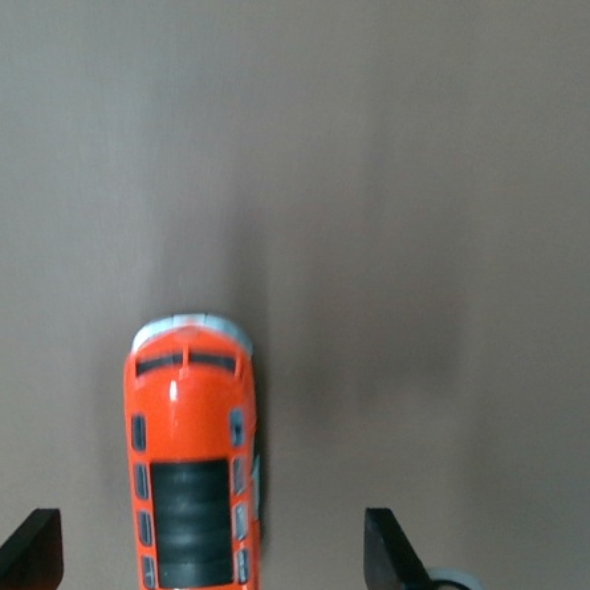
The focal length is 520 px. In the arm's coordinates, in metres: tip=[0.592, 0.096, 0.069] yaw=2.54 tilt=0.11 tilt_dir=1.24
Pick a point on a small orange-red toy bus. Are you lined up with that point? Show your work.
Small orange-red toy bus: pixel (192, 477)
Going straight down, the gripper lands at: (217, 472)
Gap right in the image ≈ -0.009 m
Gap up in the image ≈ -0.001 m
Image right, in the arm's axes = (cos(yaw), sin(yaw)) = (cos(2.54), sin(2.54)) = (-0.824, 0.566)
Image up, in the arm's axes = (-sin(yaw), cos(yaw)) = (-0.566, -0.824)
Move = gap right × image right + gap up × image up = -0.009 × (-0.824, 0.566) + (-0.001) × (-0.566, -0.824) = (0.008, -0.004) m
Target = tip + move = (0.592, 0.096) + (0.008, -0.004) = (0.600, 0.092) m
Length of the move = √(0.008² + (-0.004)²) = 0.009 m
Lined up (within 0.02 m)? 0.009 < 0.02, so yes
